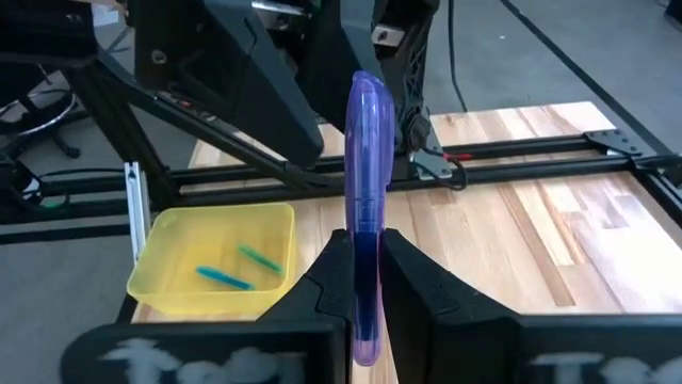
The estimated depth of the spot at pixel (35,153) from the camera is 2.13 m.
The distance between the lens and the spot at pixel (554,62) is 2.34 m.
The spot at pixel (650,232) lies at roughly 0.46 m from the camera.
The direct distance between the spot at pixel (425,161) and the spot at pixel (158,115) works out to 0.37 m.
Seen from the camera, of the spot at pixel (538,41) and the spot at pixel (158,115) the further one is the spot at pixel (538,41).
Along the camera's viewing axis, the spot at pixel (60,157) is 2.07 m out.
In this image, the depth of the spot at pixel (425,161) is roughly 0.52 m.
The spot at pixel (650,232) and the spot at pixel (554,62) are 2.35 m apart.
